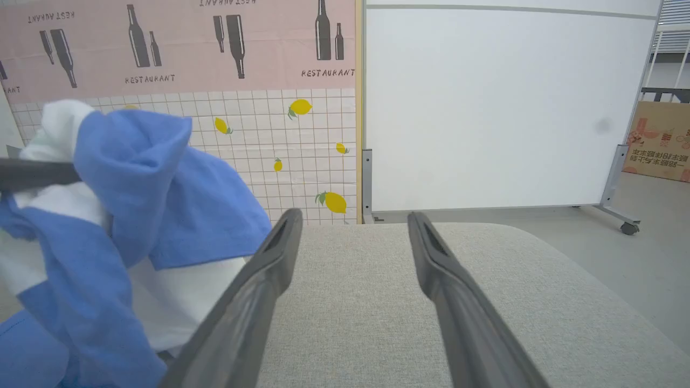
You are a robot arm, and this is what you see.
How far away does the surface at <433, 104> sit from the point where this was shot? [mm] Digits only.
1071
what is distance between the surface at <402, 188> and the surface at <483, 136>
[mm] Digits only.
403
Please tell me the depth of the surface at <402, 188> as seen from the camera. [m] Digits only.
1.200
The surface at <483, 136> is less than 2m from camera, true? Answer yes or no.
yes
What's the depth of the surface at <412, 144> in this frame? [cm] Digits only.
112.7
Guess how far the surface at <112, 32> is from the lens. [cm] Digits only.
80.2
